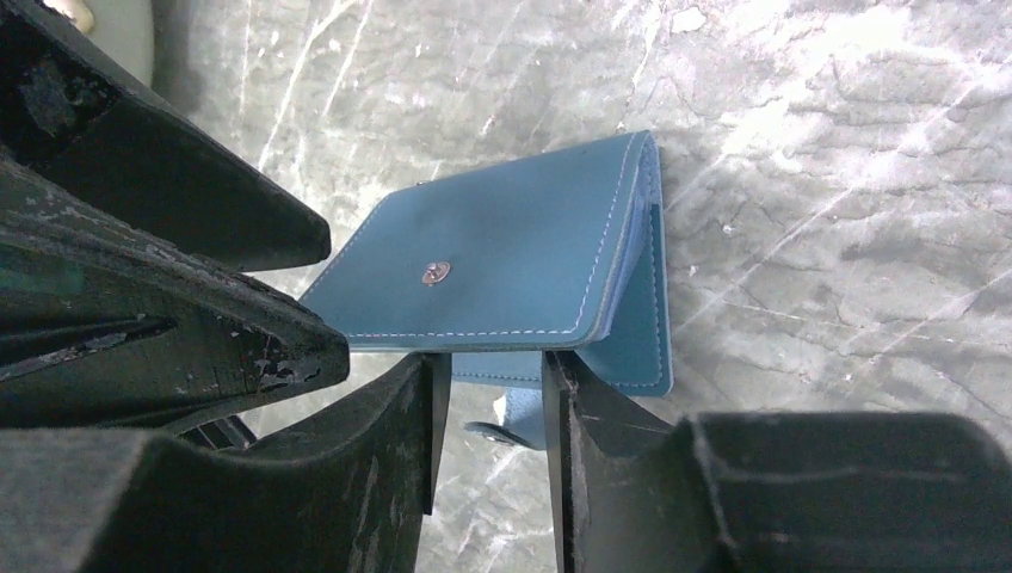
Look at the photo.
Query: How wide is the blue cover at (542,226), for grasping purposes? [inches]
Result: approximately 4.2 inches
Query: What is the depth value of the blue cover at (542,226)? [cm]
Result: approximately 13.2 centimeters
